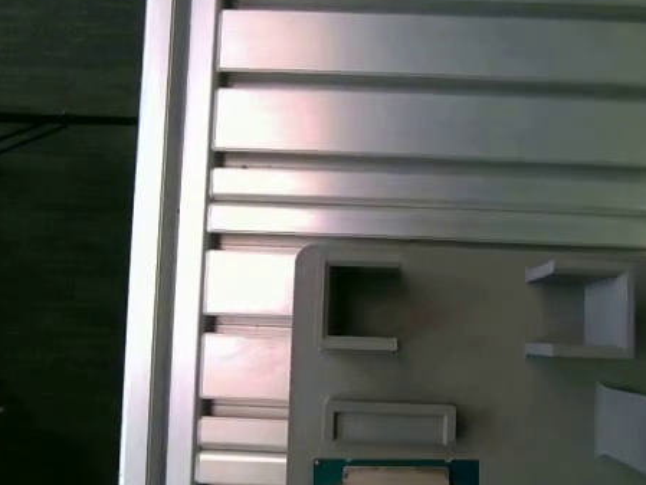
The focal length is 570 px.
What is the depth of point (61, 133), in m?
1.15
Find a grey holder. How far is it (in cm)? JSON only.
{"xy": [596, 289], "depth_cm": 25.1}
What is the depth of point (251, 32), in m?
0.28
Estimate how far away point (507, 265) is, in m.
0.27
